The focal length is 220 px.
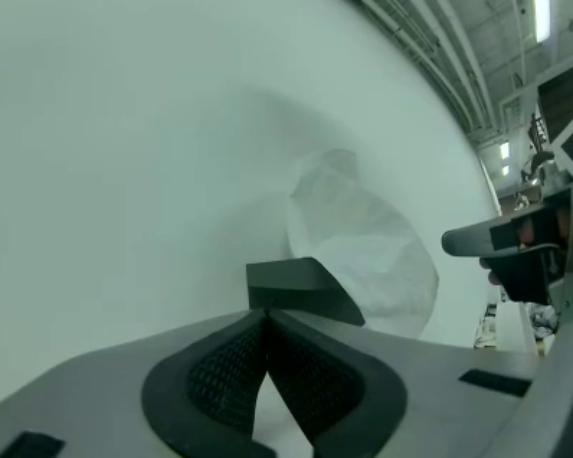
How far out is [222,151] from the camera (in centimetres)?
21.0

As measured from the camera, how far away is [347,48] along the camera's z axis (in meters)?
0.53

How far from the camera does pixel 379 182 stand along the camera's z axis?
395mm

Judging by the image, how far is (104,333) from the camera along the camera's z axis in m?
0.13

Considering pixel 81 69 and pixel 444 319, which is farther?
pixel 444 319

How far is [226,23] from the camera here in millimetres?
252

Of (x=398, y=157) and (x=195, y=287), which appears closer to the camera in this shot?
(x=195, y=287)

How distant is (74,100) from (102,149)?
6.4 centimetres

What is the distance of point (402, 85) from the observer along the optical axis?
31.34 inches

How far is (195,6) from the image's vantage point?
0.22 metres

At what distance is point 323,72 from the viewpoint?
37.7 centimetres

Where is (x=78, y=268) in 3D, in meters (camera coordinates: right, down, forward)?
(-0.154, 0.034, 0.122)

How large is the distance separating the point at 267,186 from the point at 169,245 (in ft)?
0.40

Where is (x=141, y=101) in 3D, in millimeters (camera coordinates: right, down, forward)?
(-141, -124, 164)

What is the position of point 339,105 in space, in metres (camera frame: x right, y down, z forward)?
(0.105, -0.233, 0.374)

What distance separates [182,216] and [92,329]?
0.384 feet

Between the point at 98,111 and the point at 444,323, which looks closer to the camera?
the point at 98,111

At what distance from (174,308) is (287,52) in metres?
0.43

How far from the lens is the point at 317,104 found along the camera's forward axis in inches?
13.00

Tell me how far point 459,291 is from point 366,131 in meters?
0.60

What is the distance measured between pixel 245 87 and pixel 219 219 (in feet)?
0.60
